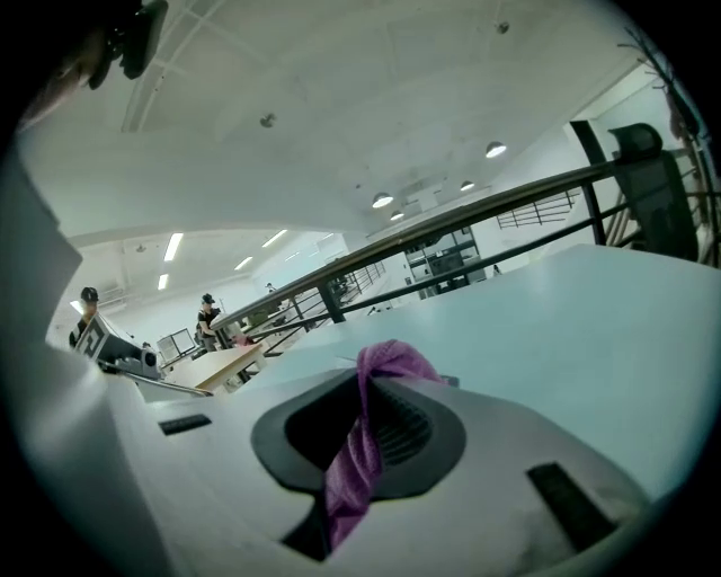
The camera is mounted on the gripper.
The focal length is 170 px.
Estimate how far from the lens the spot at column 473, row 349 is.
The camera is 25 cm from the spot at column 473, row 349.
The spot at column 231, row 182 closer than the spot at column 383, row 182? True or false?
true
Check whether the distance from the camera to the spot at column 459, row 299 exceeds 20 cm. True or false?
true
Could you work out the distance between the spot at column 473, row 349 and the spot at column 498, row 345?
Estimated: 4 cm.
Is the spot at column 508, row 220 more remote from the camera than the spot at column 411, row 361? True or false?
true
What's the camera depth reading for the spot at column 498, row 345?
About 23 cm.
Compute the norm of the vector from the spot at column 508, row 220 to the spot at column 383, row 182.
Best guess: 412 cm.
